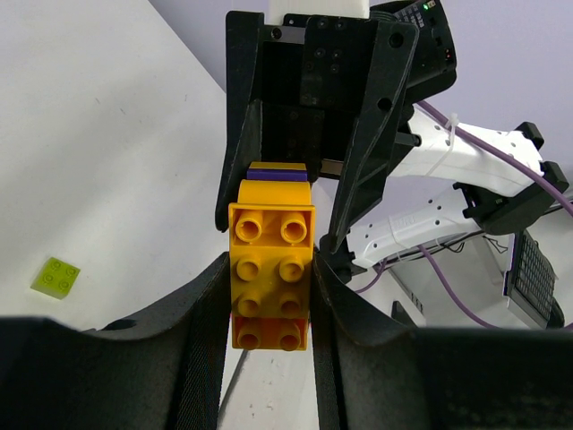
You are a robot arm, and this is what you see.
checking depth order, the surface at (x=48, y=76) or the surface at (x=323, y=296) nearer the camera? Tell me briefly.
That's the surface at (x=323, y=296).
